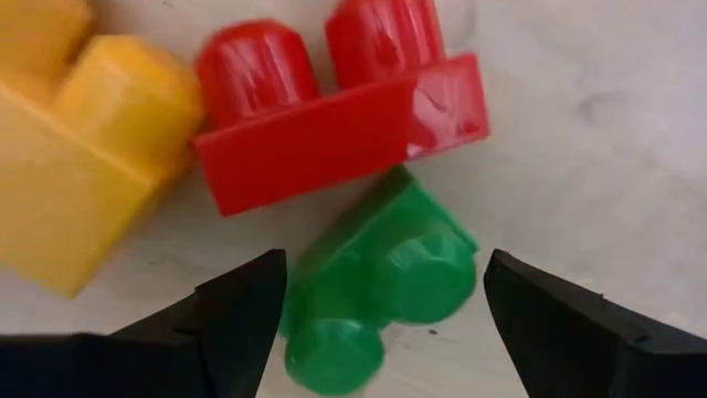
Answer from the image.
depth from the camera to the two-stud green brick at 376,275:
92 mm.
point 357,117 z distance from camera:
91 mm.
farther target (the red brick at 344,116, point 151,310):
Point 151,310.
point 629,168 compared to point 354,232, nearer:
Point 354,232.
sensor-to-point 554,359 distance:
75 mm.
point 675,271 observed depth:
155 mm.
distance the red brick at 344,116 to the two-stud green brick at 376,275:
41 mm.
